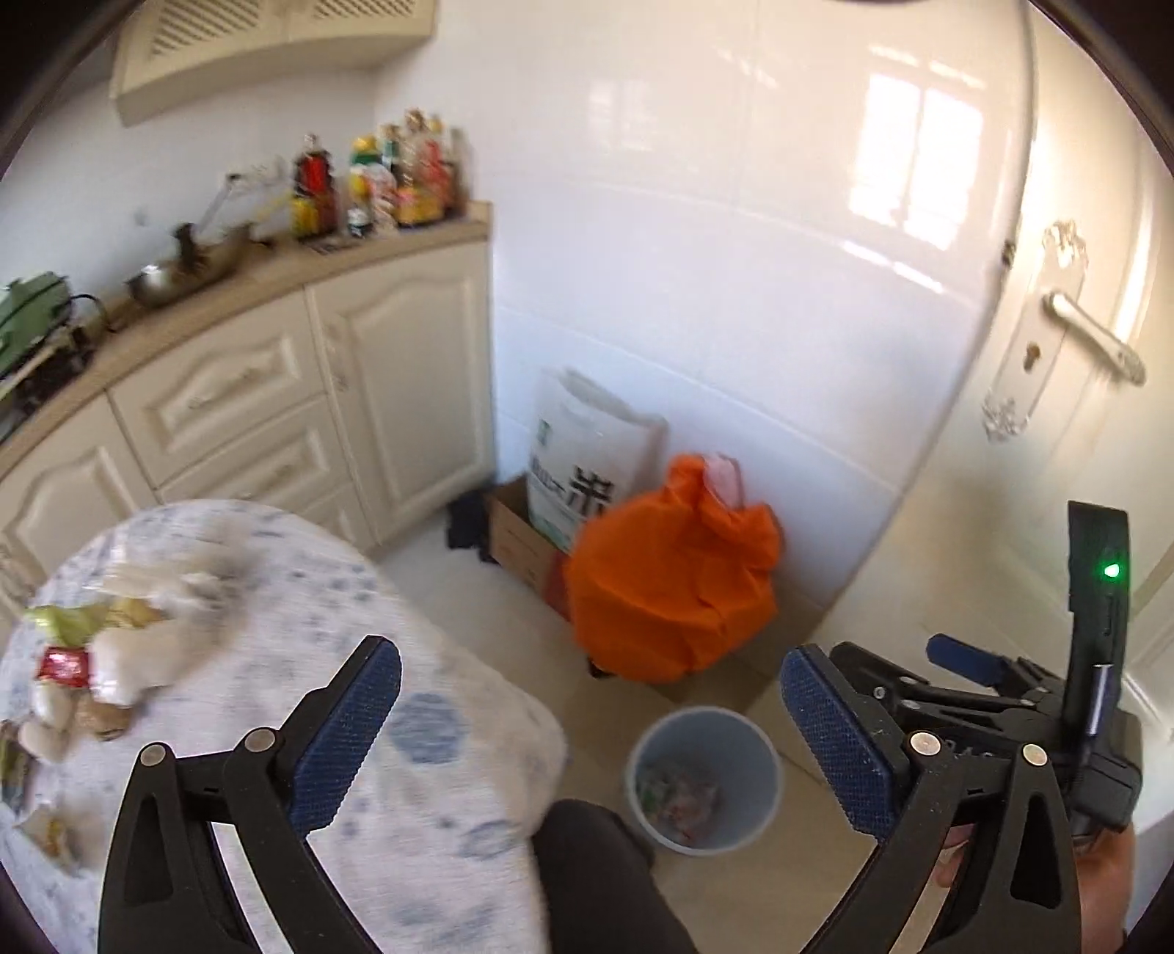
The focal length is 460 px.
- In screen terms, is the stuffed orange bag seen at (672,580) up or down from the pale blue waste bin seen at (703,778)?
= up
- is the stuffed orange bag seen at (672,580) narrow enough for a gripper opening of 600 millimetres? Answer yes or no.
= yes
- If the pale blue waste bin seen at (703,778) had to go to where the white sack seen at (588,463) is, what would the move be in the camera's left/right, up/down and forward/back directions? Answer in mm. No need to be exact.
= left 217, up 590, forward 69
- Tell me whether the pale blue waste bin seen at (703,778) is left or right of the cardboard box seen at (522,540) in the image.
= right
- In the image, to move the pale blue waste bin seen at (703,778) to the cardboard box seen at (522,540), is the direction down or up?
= up
